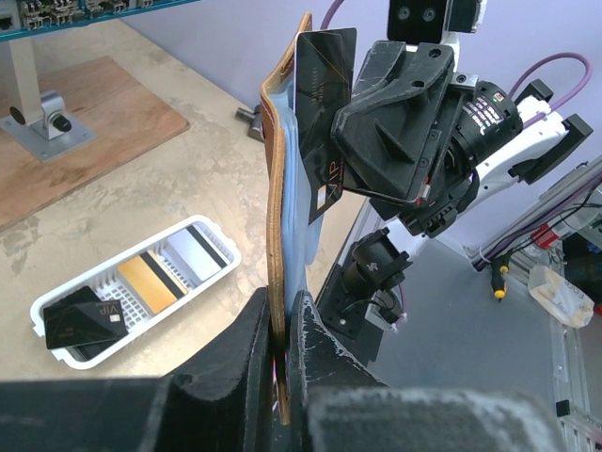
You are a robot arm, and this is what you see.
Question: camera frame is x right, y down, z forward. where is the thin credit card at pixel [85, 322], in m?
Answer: (-0.265, 0.111, 0.480)

